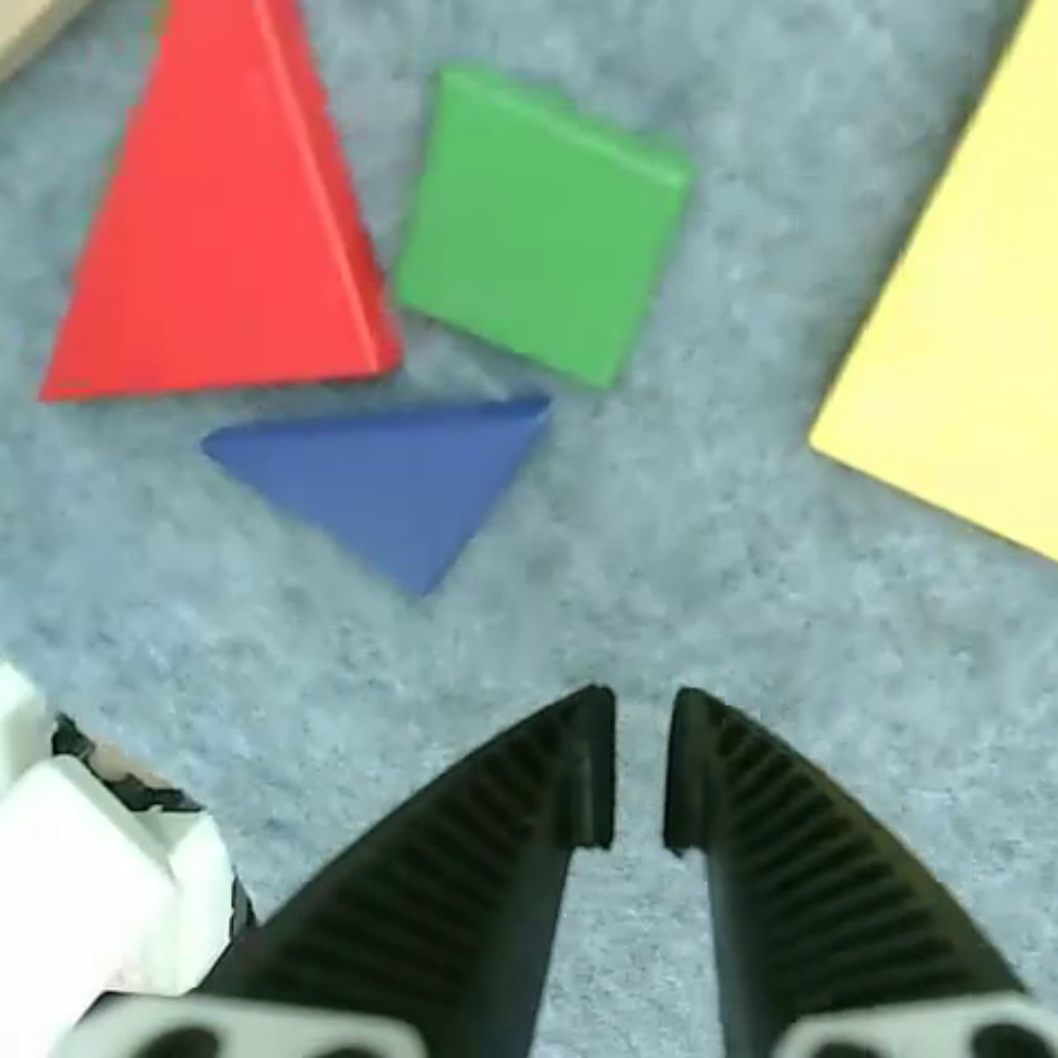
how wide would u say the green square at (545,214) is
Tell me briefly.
The green square at (545,214): about 0.036 metres.
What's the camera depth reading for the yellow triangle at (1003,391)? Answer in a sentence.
The depth is 0.142 metres.
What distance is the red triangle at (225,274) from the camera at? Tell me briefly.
Maybe 0.155 metres.
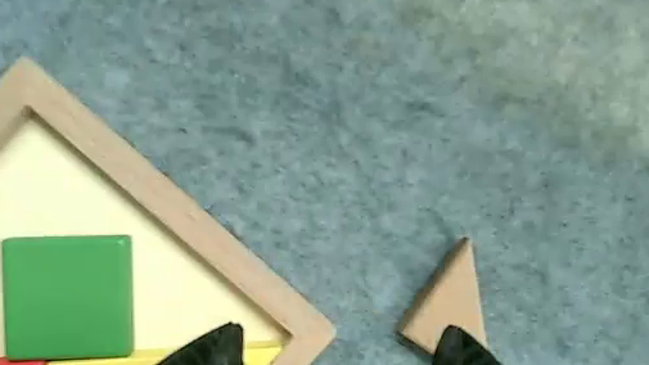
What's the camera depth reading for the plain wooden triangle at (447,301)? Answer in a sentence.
The depth is 0.171 metres.
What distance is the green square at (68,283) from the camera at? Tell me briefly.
Maybe 0.165 metres.
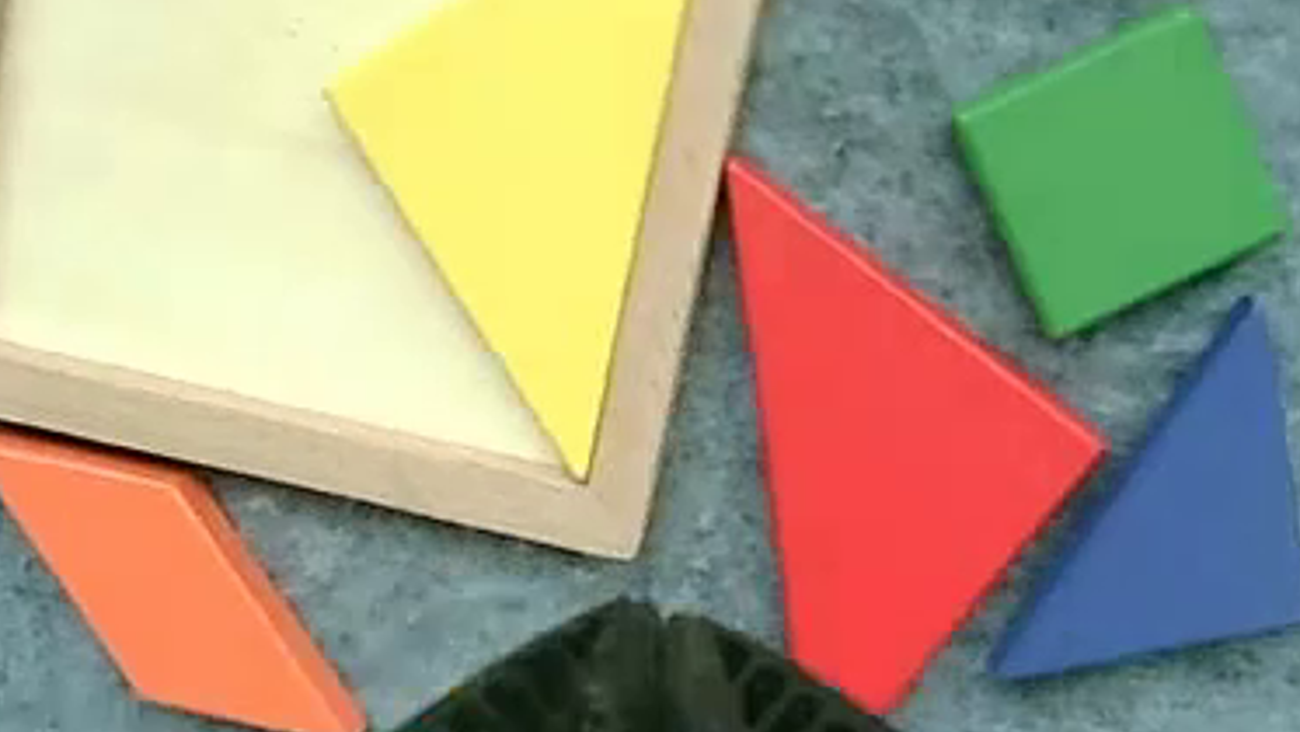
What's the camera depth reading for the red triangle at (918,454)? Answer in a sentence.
The depth is 0.224 metres.
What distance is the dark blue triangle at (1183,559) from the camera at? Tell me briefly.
Maybe 0.222 metres.
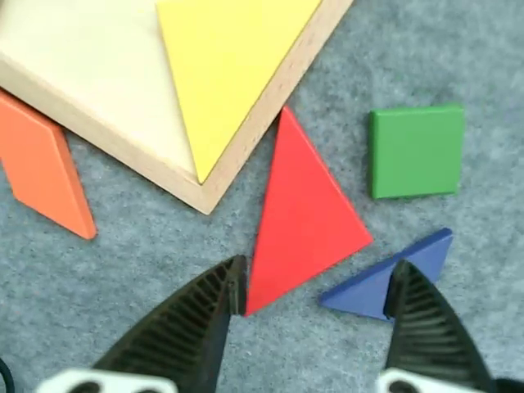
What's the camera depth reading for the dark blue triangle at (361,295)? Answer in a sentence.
The depth is 0.162 metres.
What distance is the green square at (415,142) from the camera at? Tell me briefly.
Maybe 0.143 metres.
